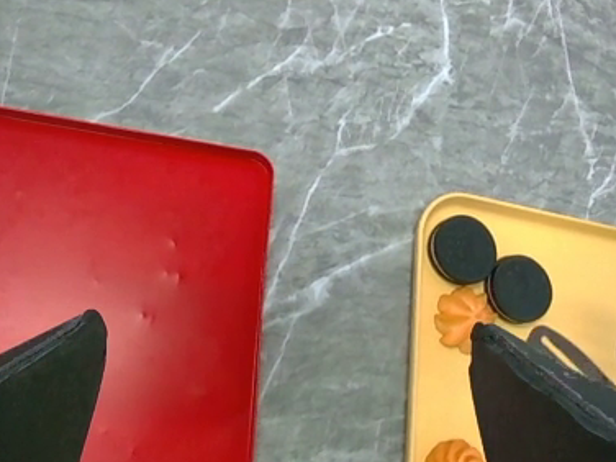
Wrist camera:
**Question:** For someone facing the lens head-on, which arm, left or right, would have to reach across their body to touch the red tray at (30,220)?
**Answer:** left

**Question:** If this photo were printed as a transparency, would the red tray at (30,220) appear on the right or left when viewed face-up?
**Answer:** left

